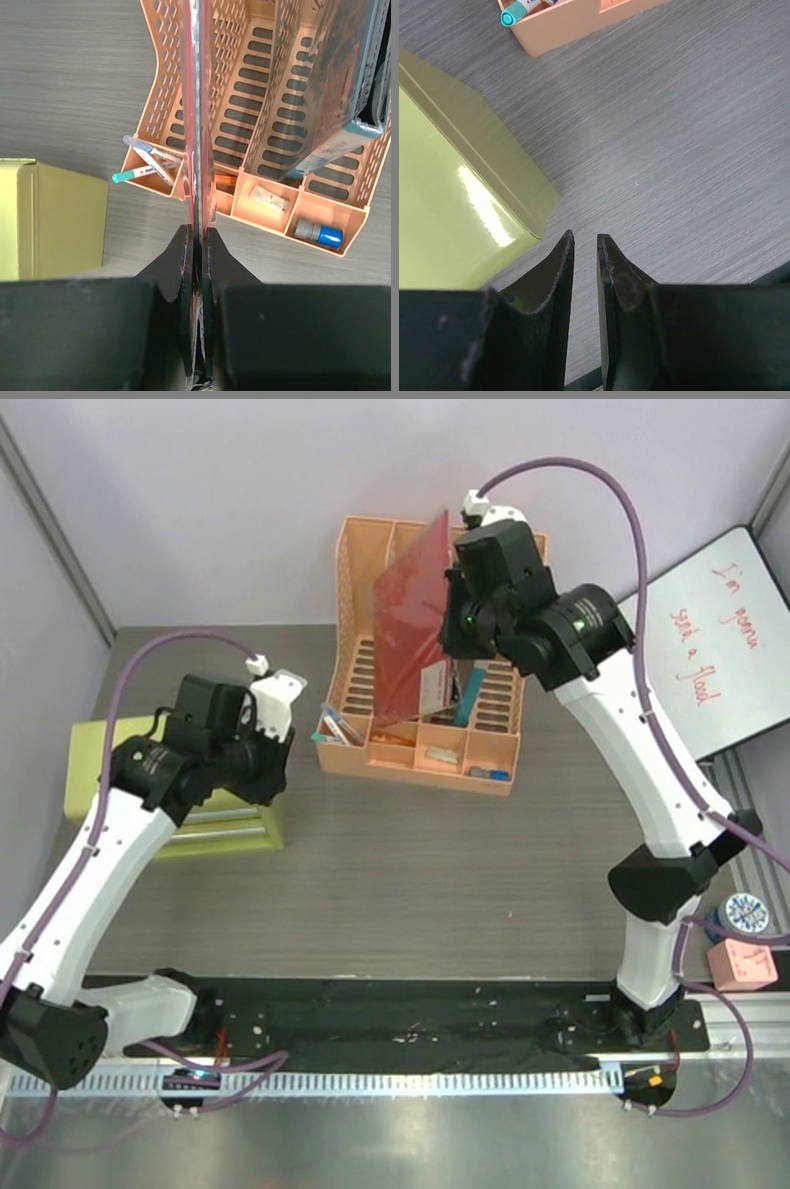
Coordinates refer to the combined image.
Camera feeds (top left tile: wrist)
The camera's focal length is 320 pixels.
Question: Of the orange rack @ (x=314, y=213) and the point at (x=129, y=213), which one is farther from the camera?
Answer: The point at (x=129, y=213).

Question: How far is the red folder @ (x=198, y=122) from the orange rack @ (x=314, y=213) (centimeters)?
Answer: 41.0 centimeters.

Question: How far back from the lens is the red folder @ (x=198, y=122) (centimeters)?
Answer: 9.6 centimeters.

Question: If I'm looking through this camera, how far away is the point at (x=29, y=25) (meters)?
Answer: 0.631 meters.

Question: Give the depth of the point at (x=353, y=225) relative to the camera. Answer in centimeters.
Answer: 41.3 centimeters.

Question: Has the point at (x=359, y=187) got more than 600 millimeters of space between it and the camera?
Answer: No.

